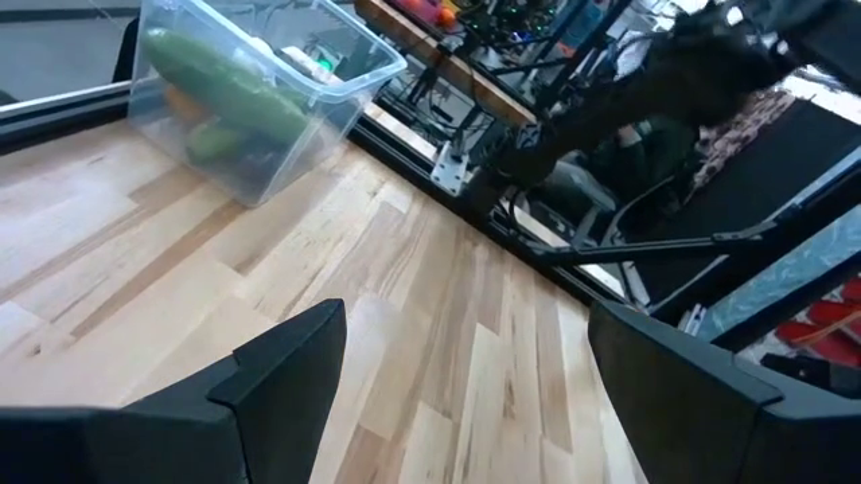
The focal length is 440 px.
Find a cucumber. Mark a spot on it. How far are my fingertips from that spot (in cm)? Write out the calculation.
Where the fingertips would meet: at (473, 321), depth ≈ 11.0 cm
Cucumber: at (234, 92), depth ≈ 36.2 cm
Ahead = object depth − fingertip depth = 36.2 − 11.0 = 25.2 cm
Right of the fingertips ≈ -17.6 cm
Down from the fingertips ≈ -14.8 cm
Distance = √(ahead² + right² + down²) = √(25.2² + (-17.6)² + (-14.8)²) = 34.1 cm
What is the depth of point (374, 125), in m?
0.681
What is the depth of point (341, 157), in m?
0.592
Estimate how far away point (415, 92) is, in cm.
285.8
